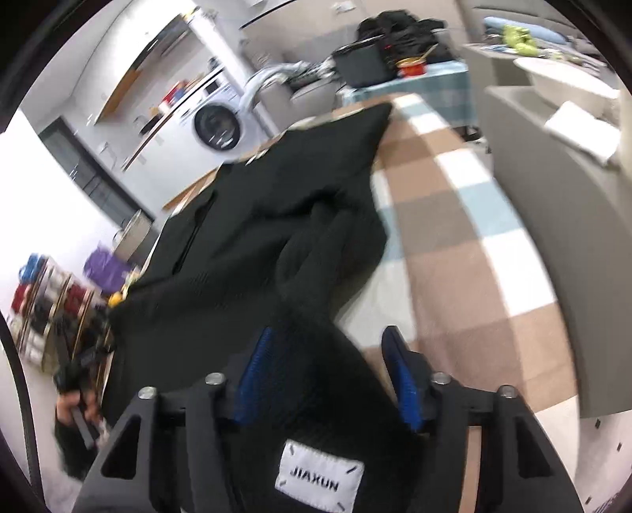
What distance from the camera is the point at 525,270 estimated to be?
136 millimetres

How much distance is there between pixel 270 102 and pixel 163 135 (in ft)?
4.522

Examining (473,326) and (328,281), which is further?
(328,281)

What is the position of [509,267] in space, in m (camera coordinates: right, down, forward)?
(0.137, -0.003, 0.143)

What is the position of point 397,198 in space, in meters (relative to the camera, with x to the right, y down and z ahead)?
(0.072, -0.074, 0.231)

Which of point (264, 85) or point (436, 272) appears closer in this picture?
point (436, 272)

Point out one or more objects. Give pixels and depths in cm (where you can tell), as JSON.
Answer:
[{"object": "grey counter", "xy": [553, 197]}, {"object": "white label", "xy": [319, 480]}, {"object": "garment", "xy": [257, 236], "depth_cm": 27.9}]

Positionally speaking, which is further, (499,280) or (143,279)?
(143,279)

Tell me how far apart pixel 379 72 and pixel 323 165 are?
0.879 metres

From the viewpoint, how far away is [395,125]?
12.84 inches

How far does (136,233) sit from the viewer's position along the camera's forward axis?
132.3 centimetres

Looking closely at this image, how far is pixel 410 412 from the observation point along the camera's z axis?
6.6 cm

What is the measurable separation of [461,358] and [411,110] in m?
0.406

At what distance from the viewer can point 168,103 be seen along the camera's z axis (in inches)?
64.28

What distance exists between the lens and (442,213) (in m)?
0.198

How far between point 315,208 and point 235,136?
208.1 centimetres

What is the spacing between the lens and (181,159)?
2.093 meters

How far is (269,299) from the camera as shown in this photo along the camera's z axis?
222 mm
